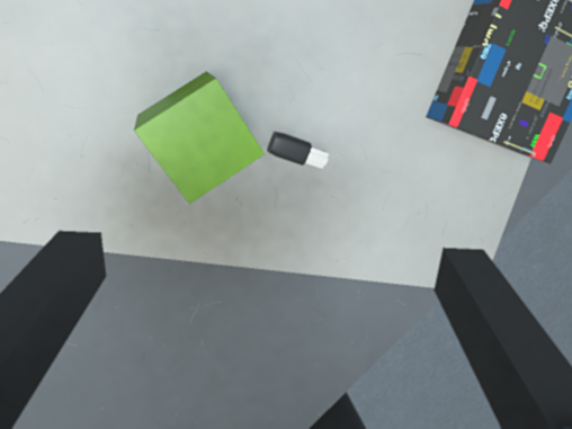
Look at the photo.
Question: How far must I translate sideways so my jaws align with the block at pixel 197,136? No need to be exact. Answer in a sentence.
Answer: The off-center distance of the block at pixel 197,136 from the gripper centerline is 4 cm left.

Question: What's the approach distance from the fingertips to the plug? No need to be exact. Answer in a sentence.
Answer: The remaining forward travel before the fingers are even with the plug is 18 cm.

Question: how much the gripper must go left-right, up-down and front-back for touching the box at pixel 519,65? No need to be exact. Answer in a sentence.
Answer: Along the gripper's own axes, the box at pixel 519,65 is offset from the fingertips by 17 cm right, 2 cm up and 21 cm forward.

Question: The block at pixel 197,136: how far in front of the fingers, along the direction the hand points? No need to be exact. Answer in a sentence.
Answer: Only counting the approach direction, the block at pixel 197,136 is forward of the fingertip plane by 12 cm.

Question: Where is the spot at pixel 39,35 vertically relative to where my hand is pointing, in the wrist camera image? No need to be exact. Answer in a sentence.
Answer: The vertical component of the spot at pixel 39,35's offset from the gripper axis, in the wrist image, is 5 cm up.

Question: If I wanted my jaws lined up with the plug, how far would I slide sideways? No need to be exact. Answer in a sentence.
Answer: The left/right displacement of the plug relative to the tool tip is 1 cm right.

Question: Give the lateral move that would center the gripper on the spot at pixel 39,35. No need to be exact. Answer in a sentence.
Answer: In the left-right direction, the spot at pixel 39,35 is displaced from the claw by 14 cm left.

